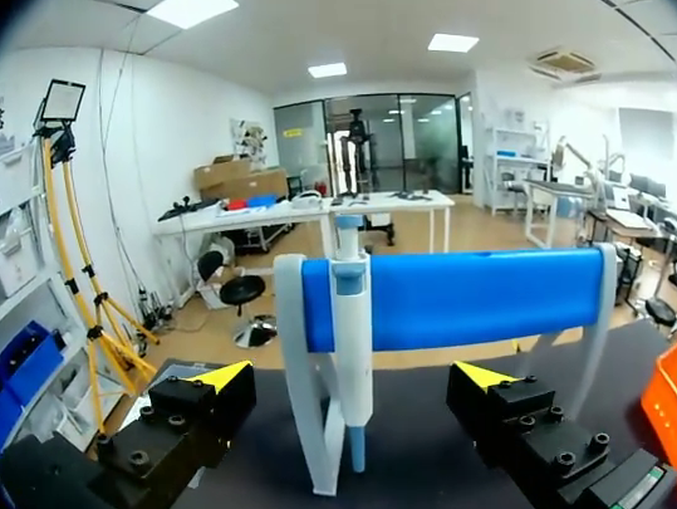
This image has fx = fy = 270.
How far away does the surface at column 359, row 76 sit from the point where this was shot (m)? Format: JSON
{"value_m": 4.36}
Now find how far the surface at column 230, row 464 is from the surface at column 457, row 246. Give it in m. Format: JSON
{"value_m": 2.92}
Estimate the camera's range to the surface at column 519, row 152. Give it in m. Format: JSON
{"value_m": 3.61}
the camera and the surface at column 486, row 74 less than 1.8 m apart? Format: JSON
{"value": false}
